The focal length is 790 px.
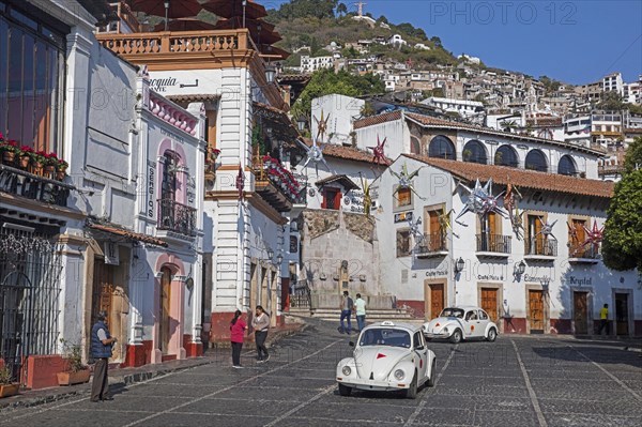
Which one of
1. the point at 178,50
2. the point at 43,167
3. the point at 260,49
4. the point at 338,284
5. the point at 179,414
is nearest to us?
the point at 179,414

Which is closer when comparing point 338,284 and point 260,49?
point 260,49

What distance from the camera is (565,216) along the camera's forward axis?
44219 mm

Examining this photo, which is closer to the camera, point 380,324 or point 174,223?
point 380,324

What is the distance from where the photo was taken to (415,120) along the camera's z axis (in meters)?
52.3

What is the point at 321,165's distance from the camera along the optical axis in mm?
48906

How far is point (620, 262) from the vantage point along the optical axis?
23578mm

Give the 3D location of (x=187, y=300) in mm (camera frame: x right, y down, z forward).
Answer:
(-3890, 2531, 23188)

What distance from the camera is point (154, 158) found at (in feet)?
69.9

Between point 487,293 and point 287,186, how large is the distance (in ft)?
46.4

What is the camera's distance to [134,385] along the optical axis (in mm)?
16953

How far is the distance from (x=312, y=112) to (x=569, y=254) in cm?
2629

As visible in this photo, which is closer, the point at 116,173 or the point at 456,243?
the point at 116,173

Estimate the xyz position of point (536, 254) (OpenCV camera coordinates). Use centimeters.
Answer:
(1149, 217, 4231)

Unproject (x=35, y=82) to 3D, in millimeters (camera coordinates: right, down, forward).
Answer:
(-5937, -2718, 16531)

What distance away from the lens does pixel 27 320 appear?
606 inches

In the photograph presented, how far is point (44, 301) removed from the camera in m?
15.9

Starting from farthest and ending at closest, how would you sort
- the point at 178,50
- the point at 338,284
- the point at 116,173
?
the point at 338,284 > the point at 178,50 > the point at 116,173

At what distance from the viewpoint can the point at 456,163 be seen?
4616cm

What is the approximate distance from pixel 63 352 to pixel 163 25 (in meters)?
19.7

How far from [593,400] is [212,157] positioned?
1559 cm

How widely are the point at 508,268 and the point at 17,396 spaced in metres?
31.6

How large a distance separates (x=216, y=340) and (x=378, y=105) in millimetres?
45889
